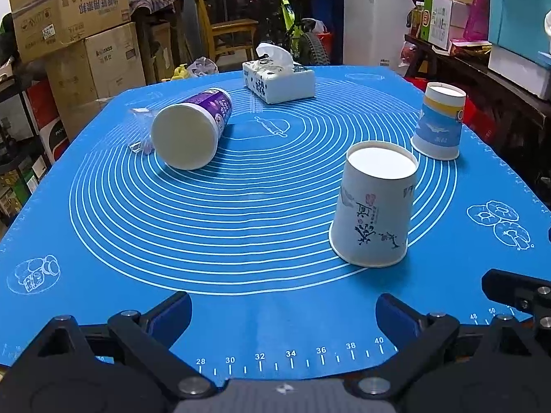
### How long is the white printed cup at (368,233), as best you can tell?
9.6 cm

### what is distance between the tissue box at (275,86) and the bicycle at (277,5)
132.5 cm

